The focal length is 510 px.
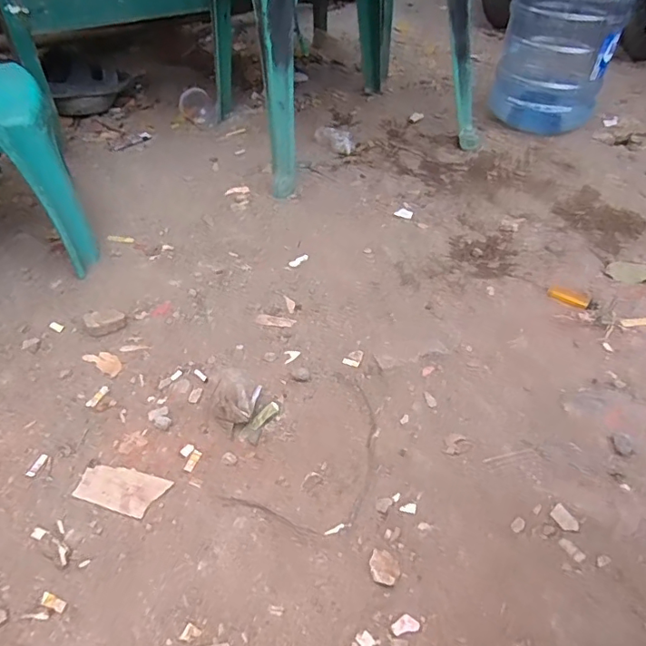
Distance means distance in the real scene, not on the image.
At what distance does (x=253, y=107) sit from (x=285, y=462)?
3.713 feet

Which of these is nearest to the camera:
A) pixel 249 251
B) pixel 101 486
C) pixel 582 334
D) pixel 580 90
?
pixel 101 486

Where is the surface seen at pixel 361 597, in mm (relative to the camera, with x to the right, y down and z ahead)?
(39, 276, 521)

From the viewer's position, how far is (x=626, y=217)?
3.193 feet

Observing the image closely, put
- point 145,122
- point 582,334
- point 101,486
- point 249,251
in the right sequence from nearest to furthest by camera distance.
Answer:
1. point 101,486
2. point 582,334
3. point 249,251
4. point 145,122

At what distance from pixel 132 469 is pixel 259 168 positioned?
78.2cm

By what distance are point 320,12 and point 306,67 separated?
0.637 ft

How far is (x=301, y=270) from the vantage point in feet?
2.95

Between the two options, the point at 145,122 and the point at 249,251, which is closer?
the point at 249,251

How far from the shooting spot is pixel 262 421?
67.5 cm

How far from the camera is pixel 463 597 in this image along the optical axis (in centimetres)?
51.6

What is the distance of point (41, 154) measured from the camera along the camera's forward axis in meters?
0.80

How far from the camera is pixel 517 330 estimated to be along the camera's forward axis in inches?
30.49

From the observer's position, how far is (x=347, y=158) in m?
1.19

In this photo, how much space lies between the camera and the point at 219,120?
1.36m

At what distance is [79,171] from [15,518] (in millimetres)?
868

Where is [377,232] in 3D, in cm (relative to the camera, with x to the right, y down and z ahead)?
(10.6, -17.6, 97.7)

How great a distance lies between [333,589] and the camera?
52.8cm

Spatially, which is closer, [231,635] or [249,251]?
[231,635]

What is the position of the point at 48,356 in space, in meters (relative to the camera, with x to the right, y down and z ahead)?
(-0.412, 0.049, 0.768)

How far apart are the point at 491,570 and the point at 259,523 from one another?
0.25m

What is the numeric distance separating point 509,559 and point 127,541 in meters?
0.41

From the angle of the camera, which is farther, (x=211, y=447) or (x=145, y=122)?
(x=145, y=122)
